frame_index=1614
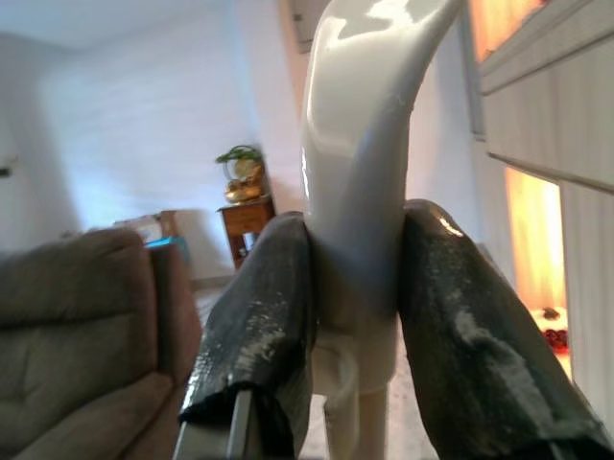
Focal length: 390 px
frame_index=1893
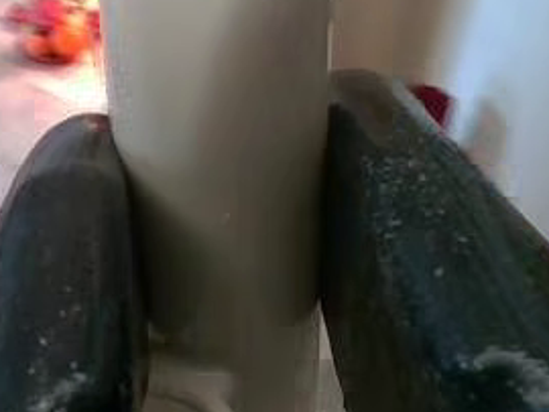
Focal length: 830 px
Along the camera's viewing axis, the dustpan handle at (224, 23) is 0.07 m out.
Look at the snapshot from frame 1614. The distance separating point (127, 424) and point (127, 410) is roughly 0.03 m.
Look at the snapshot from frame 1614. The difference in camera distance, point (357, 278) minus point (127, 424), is -0.81 m.
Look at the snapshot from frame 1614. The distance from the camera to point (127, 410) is 0.91 m.
